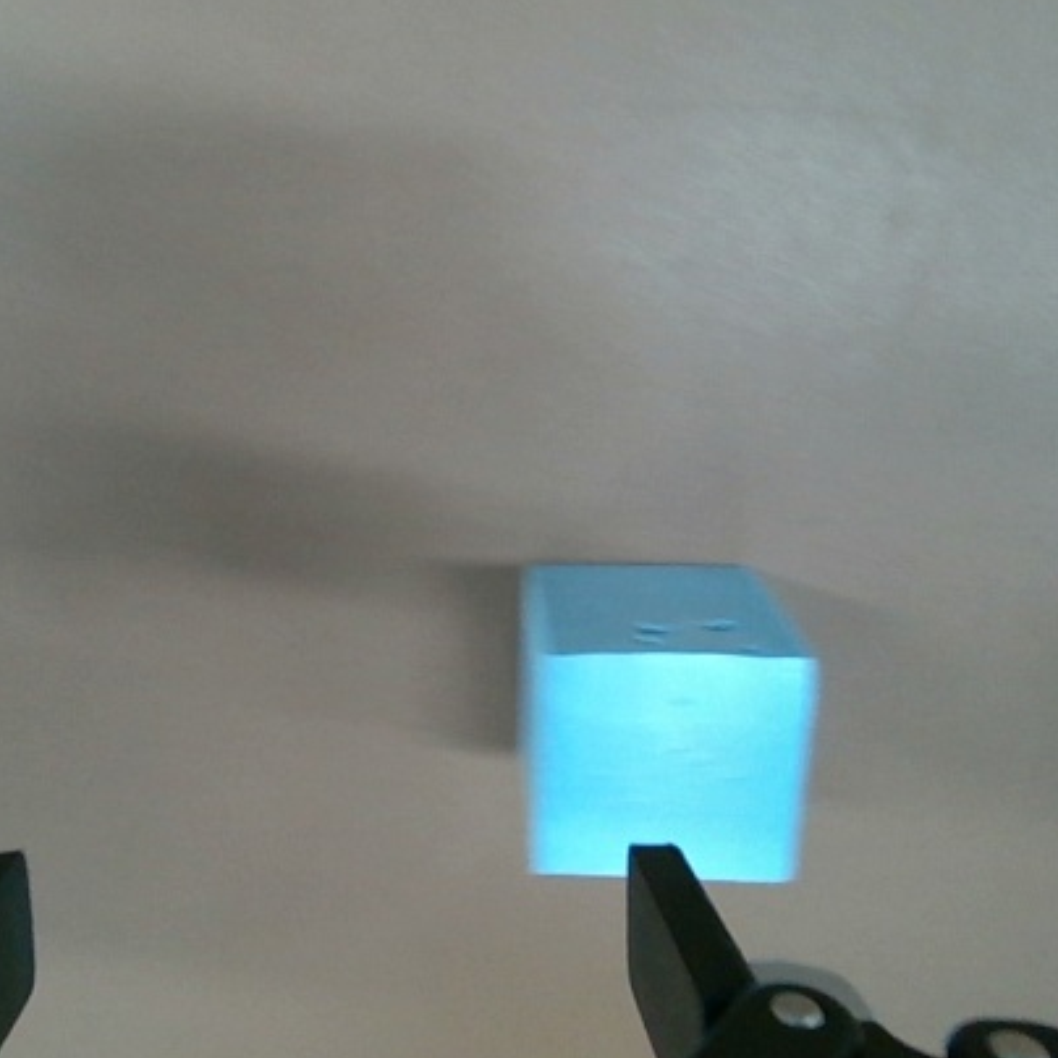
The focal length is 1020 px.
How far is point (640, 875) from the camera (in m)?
0.138
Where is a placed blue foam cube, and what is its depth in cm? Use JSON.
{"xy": [671, 676], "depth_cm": 23.0}
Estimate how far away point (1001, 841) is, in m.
0.297
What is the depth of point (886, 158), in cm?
24.6
